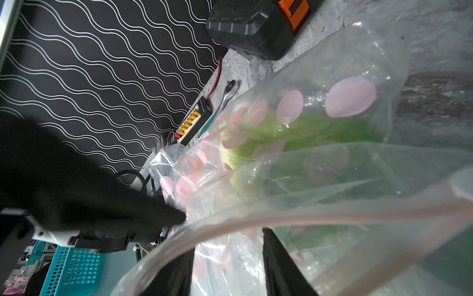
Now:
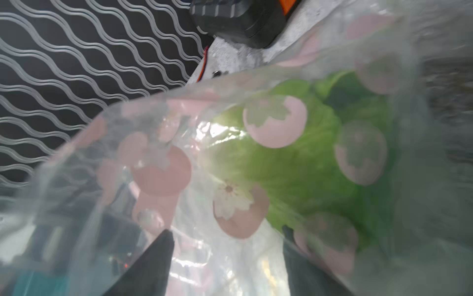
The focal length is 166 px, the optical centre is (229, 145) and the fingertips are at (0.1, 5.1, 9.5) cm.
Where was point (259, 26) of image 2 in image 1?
[269, 42]
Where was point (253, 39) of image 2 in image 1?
[265, 53]
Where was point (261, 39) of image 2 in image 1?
[272, 52]
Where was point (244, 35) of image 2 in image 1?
[256, 50]
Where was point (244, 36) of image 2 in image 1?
[256, 50]
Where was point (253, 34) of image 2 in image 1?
[264, 49]
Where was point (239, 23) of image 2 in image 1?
[251, 40]
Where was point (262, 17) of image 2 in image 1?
[272, 34]
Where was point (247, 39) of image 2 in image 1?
[258, 53]
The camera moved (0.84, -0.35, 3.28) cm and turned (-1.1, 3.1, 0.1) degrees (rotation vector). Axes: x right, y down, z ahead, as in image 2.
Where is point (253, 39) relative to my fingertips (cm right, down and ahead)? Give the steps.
In image 1: (265, 53)
Lens distortion: small, but non-square pixels can throw off triangulation
Depth: about 25.5 cm
Right of the camera: about 3.8 cm
Down from the camera: about -15.1 cm
From the fingertips = (right, down, depth) - fingertips = (3.8, -15.1, 25.5) - (0.1, 5.1, 9.5) = (3.7, -20.2, 16.0) cm
Between the fingers? no
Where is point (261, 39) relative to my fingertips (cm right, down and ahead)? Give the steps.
In image 1: (272, 52)
Lens distortion: small
Corrected for the turn = (272, 52) rotated by (1.1, -3.1, -0.1) degrees = (263, 49)
Disparity in y = 49 - 39 = 10 px
Pixels from centre = 49 - 145 = -96 px
Depth = (focal length * move down - pixels from centre * move ahead) / disparity = (166 * (-0.35) - (-96) * 3.28) / 10 = (-58.1 - (-314.88)) / 10 = 256.78 / 10 = 25.7 cm
Right of the camera: about 5.0 cm
Down from the camera: about -15.2 cm
From the fingertips = (right, down, depth) - fingertips = (5.0, -15.2, 25.7) - (0.1, 5.1, 9.5) = (4.9, -20.3, 16.2) cm
Between the fingers? no
